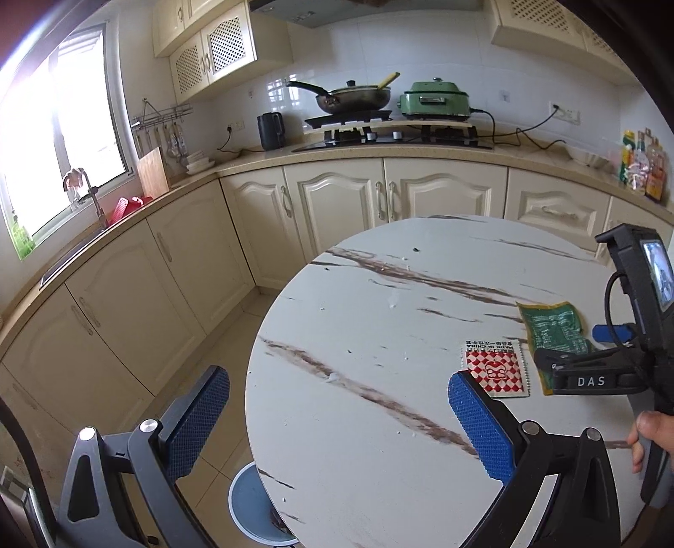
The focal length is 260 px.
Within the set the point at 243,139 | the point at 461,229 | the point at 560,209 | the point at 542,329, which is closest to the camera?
the point at 542,329

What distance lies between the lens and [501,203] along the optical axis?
2.382 ft

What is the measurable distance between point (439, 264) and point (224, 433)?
1062mm

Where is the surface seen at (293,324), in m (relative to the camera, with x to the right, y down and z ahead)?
(-0.056, 0.035, 0.326)

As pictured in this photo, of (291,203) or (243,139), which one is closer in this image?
(291,203)

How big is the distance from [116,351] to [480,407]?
46.85 inches

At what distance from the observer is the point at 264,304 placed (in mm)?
1595

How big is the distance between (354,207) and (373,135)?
29.6 cm

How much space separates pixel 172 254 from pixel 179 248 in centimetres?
4.8

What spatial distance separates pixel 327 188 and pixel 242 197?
466 millimetres

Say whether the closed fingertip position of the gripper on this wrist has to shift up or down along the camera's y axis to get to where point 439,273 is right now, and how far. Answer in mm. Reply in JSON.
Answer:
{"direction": "up", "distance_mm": 66}

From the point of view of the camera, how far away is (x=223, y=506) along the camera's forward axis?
70.2 cm

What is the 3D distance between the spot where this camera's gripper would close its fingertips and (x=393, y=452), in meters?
0.12

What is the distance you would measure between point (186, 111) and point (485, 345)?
204.3 cm

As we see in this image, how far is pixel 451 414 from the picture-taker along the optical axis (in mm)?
204

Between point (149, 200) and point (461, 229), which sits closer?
point (461, 229)

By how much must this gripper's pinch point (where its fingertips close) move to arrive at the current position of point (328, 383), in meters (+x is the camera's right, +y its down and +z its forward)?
(-0.011, 0.050, 0.122)

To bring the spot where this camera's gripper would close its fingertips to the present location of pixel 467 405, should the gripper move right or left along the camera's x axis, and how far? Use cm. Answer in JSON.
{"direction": "right", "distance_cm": 5.2}

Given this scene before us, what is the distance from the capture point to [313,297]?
360 millimetres

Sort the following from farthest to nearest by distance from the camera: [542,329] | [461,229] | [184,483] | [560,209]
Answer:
[184,483] > [560,209] > [461,229] > [542,329]

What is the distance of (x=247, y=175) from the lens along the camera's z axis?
1070 mm

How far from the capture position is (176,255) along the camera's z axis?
1026 millimetres

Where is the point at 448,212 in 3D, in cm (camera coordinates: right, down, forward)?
(37.0, -28.4, 83.5)

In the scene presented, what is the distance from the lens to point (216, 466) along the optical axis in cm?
84.0

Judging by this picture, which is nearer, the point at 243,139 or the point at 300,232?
the point at 300,232

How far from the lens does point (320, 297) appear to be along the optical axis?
1.175ft

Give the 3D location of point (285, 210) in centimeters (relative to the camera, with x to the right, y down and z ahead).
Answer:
(-23.5, -36.8, 111.9)
